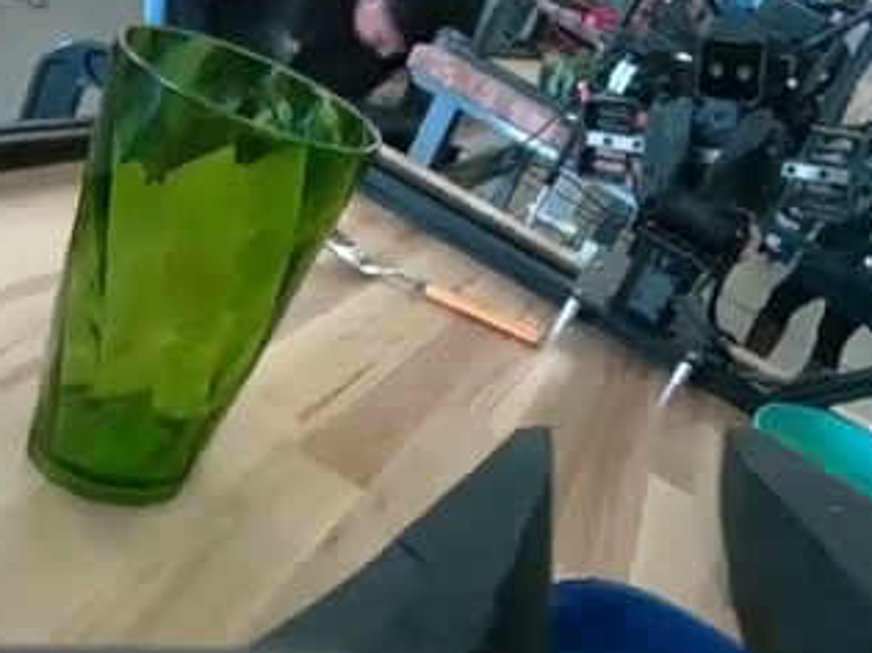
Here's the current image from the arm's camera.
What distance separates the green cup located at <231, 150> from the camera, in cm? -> 27.4 cm
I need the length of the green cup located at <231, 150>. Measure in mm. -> 172 mm
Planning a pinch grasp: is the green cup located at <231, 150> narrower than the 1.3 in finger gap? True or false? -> False
